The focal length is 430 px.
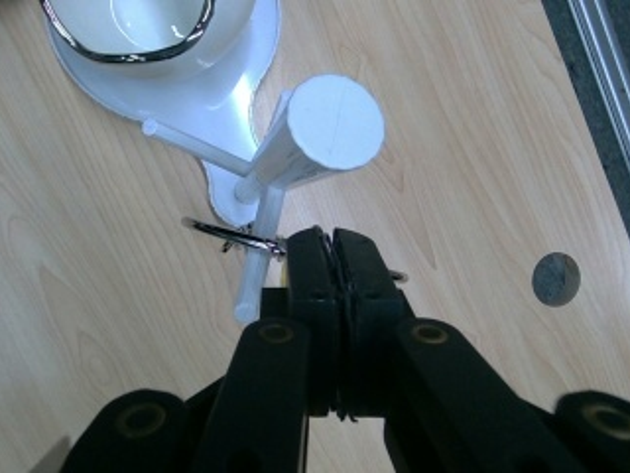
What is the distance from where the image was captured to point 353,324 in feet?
0.26

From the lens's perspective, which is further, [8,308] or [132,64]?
[8,308]

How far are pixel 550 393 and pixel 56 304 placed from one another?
0.43 meters

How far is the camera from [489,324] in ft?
1.26

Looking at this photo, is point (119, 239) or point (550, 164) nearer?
point (119, 239)

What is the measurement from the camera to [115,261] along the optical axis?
0.31 metres

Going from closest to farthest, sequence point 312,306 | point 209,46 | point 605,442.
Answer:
point 605,442, point 312,306, point 209,46

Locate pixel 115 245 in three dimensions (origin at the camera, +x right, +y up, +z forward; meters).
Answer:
(-0.150, -0.007, 0.311)

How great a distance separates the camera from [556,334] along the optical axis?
40.1 centimetres

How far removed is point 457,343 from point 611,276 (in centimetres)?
42.3

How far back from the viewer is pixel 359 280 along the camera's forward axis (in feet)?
0.28

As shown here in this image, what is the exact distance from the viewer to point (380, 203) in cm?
35.6

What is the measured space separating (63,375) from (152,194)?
0.15 metres

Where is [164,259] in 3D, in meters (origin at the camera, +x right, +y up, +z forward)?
(-0.115, -0.017, 0.320)

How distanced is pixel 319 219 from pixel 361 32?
6.09 inches

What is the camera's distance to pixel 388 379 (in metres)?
0.08

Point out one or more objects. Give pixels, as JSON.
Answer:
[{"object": "thin metal ring", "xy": [231, 235]}]

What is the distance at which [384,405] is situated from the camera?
81 mm
